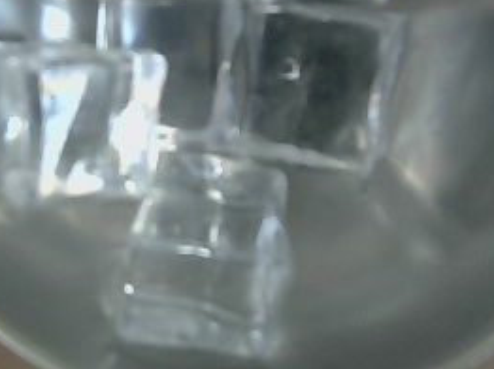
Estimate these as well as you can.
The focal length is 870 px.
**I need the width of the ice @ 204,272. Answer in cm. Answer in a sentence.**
A grasp on the ice @ 204,272 requires a jaw opening of about 1.8 centimetres.

